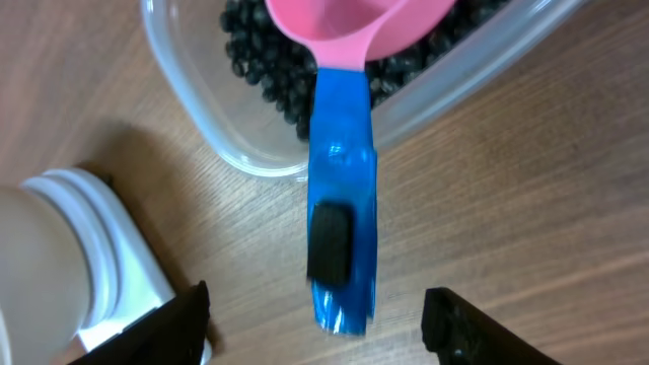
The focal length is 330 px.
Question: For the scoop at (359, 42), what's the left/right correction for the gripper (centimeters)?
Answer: 1.2 centimeters to the right

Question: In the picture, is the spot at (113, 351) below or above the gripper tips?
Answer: below

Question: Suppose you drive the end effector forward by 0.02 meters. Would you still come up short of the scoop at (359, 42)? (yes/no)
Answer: yes

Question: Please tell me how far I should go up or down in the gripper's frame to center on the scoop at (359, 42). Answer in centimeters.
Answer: 6.8 centimeters up

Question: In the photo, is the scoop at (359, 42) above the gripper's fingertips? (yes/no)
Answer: yes

